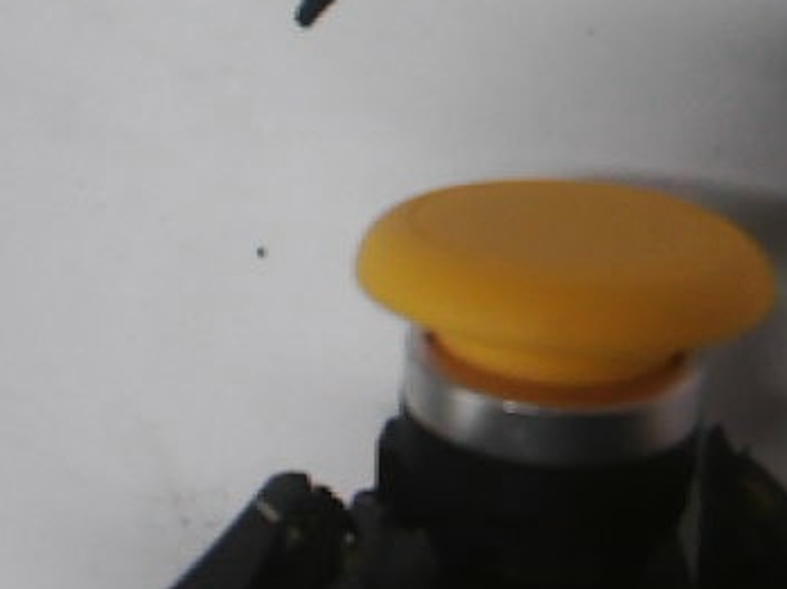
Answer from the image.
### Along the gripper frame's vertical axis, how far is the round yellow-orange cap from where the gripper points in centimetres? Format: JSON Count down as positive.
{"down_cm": -3.6}

